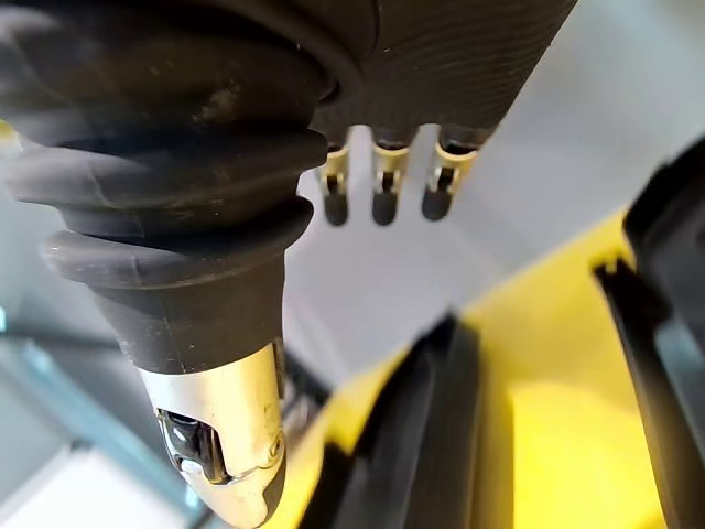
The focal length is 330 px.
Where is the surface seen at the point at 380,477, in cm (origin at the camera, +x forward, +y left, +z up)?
(20.4, -2.3, -12.4)

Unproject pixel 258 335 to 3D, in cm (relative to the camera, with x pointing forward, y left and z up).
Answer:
(7.3, 1.9, -1.3)

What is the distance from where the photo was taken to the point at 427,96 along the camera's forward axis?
7.8 centimetres

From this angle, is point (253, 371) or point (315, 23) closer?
point (315, 23)

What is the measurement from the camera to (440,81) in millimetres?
74

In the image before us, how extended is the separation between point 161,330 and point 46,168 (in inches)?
1.24

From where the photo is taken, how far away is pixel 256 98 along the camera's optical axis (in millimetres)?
51

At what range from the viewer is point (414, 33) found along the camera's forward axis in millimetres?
60

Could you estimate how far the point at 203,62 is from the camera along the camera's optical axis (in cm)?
4.3

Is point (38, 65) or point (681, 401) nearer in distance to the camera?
point (38, 65)

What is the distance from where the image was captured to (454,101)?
8.2 centimetres

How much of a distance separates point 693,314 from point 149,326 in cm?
16.4

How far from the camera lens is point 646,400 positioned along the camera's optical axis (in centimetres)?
13.4

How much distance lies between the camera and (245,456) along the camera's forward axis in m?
0.086

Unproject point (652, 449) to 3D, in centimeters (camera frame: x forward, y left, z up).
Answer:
(12.6, -12.0, -6.7)

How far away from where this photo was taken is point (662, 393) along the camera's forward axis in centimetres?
12.7

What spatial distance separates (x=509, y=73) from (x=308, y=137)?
0.050 metres

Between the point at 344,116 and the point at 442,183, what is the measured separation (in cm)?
7.7

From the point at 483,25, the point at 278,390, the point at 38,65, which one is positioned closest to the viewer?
the point at 38,65

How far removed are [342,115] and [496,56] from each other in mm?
35

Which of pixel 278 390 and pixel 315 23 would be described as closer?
pixel 315 23

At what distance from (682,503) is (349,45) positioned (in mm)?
203

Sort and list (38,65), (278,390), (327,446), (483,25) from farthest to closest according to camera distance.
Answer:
(327,446) → (278,390) → (483,25) → (38,65)
